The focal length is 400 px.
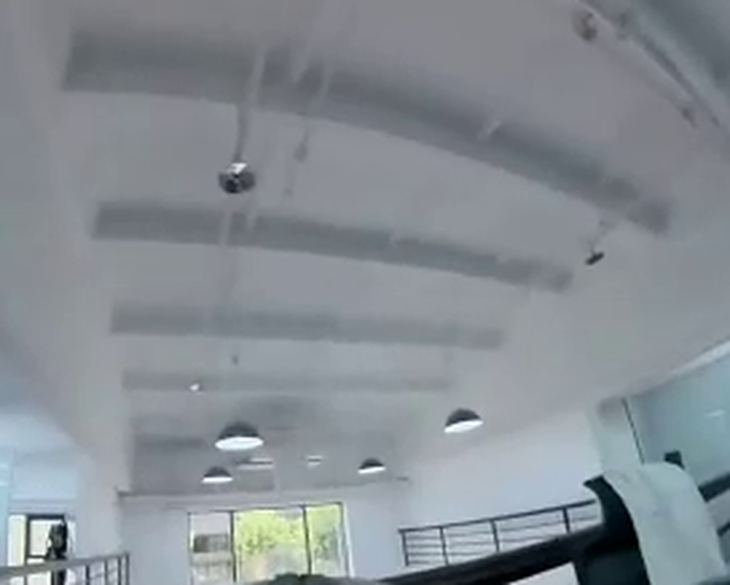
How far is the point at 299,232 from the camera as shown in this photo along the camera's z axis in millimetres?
3666

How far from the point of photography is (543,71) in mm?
2604

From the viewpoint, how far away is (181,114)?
8.017 feet

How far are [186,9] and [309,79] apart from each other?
2.741 ft

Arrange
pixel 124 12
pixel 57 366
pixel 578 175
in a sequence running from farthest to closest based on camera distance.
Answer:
pixel 578 175 > pixel 57 366 > pixel 124 12

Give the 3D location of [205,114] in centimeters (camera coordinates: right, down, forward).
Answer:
(-100.2, -121.2, 250.2)

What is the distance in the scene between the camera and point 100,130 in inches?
91.91

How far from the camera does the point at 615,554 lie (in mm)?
769

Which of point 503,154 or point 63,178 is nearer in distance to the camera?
point 63,178

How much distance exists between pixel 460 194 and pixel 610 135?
1.321m

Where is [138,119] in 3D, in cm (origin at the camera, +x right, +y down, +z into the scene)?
(-142.7, -119.9, 237.4)

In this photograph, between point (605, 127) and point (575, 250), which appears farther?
point (575, 250)

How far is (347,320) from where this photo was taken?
4891 mm

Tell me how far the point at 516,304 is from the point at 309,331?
2659mm

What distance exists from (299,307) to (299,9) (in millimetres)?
3004

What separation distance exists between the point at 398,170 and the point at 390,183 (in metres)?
0.151

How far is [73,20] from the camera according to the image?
5.780ft

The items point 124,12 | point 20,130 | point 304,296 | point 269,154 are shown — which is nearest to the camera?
point 20,130

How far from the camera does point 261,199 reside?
325.5 centimetres

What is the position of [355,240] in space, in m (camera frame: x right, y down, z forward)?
(-0.083, -0.495, 3.876)

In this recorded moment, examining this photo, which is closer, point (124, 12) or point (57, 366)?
point (124, 12)

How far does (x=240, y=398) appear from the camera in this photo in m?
5.436

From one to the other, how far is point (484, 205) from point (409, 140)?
1.103m
